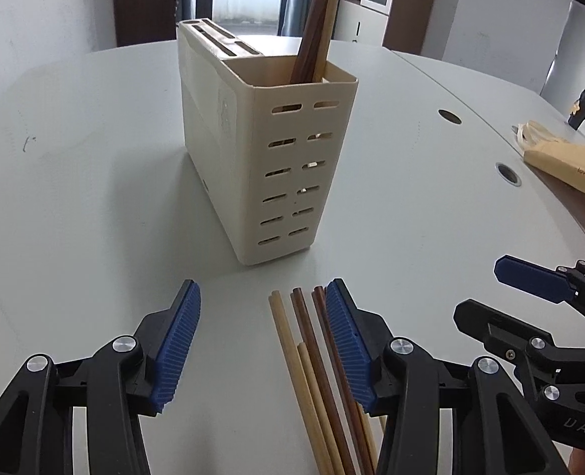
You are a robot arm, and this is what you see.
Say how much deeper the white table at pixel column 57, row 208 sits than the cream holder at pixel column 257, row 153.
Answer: 8.0 cm
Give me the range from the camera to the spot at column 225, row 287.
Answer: 23.5 cm
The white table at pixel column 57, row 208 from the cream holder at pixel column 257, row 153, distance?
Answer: 23.7 cm
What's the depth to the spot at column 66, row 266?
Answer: 21.4 cm
